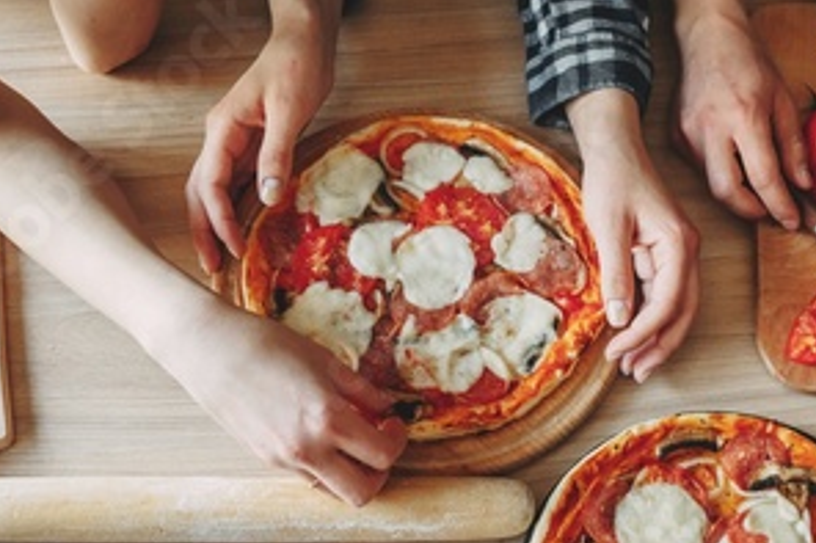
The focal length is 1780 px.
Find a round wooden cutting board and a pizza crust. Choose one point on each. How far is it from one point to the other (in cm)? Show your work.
Round wooden cutting board: at (483, 442), depth ≈ 113.4 cm
Pizza crust: at (445, 254), depth ≈ 118.5 cm
Offset in the image plane ≈ 12.2 cm
Depth offset = 118.5 - 113.4 = 5.1 cm
Distance = √(offset in the image plane² + depth offset²) = √(12.2² + 5.1²) = 13.2 cm
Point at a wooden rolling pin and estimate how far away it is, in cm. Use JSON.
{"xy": [227, 511], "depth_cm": 108.1}
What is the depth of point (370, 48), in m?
1.269
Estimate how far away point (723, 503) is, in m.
1.131
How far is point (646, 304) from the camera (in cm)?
115.9
